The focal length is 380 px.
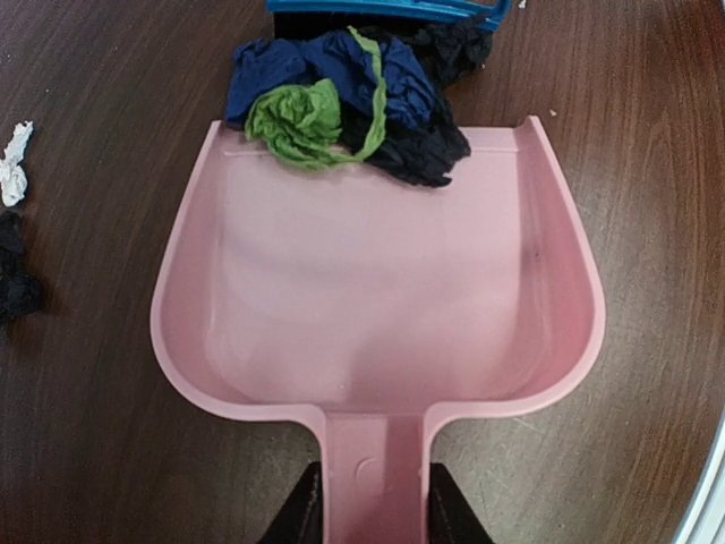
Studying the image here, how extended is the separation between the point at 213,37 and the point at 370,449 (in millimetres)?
211

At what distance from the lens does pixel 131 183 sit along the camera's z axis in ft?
0.53

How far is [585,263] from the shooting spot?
0.11 metres

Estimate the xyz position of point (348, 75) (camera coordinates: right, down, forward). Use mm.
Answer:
(-9, -82, 136)

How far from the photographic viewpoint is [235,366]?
0.13m

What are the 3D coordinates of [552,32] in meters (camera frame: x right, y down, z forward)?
(0.101, -0.140, 0.165)

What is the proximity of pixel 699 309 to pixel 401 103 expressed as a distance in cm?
18.3

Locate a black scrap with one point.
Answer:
(17, 283)

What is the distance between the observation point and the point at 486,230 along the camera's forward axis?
14.4 cm

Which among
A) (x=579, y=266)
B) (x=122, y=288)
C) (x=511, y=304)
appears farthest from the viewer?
(x=122, y=288)

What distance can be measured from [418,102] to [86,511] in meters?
0.27

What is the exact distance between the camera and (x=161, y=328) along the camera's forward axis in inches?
3.94

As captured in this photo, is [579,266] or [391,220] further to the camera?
[391,220]

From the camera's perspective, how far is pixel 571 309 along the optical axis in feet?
0.36

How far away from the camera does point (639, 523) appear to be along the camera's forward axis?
0.14 m

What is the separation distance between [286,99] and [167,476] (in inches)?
6.88

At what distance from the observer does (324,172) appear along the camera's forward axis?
0.499ft

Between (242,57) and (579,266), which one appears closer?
(579,266)
